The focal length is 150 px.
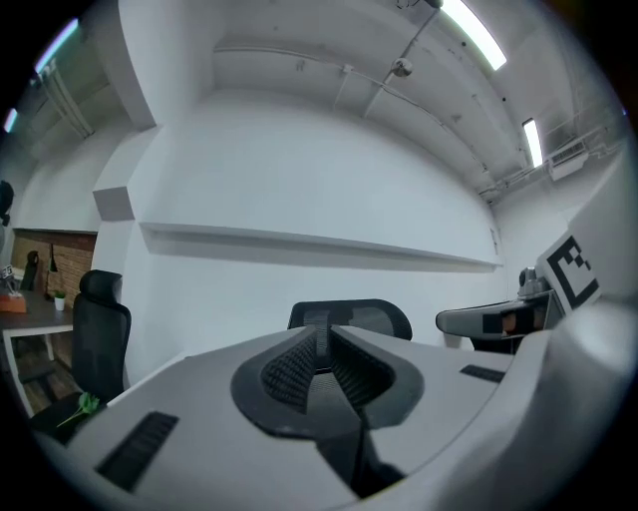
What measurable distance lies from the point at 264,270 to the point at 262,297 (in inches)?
5.88

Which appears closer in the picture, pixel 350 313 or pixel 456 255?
pixel 350 313

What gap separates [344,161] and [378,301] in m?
1.011

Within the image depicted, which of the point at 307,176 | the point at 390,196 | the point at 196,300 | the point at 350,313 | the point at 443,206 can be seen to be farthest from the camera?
the point at 443,206

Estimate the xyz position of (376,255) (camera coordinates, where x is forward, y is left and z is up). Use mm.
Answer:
(1047, -420, -9)

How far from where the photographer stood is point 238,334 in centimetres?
69.0

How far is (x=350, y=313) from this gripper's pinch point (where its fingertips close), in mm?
307

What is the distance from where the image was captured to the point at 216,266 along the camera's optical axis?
73.9cm

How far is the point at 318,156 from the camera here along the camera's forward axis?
0.934 m

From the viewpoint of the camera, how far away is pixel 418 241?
40.85 inches

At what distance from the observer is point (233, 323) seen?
69.8 centimetres

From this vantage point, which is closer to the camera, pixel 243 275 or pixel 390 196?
pixel 243 275

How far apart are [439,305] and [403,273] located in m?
0.572

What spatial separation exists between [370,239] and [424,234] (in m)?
0.584

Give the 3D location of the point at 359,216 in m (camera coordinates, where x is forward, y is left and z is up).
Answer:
(0.911, -0.258, 0.244)

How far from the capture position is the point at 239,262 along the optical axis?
0.781 m

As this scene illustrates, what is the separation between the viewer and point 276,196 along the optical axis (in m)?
0.780

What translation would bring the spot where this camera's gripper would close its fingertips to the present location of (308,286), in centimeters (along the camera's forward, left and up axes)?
(75.1, 6.5, -13.4)

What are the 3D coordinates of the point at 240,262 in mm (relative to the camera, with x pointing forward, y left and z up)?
(783, 432, -46)

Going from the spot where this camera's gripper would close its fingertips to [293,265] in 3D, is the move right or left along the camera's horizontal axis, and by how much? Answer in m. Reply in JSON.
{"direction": "left", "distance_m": 0.152}

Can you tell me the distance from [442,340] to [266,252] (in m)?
1.722

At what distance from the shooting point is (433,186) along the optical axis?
4.385ft

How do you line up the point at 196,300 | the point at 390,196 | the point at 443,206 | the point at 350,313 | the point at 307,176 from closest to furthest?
the point at 350,313 → the point at 196,300 → the point at 307,176 → the point at 390,196 → the point at 443,206

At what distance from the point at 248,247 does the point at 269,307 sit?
0.362 metres

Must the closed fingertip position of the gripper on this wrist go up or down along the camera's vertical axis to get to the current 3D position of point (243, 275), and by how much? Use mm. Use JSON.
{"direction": "down", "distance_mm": 63}

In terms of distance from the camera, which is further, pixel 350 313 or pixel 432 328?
pixel 432 328

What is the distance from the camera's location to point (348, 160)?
3.305 feet
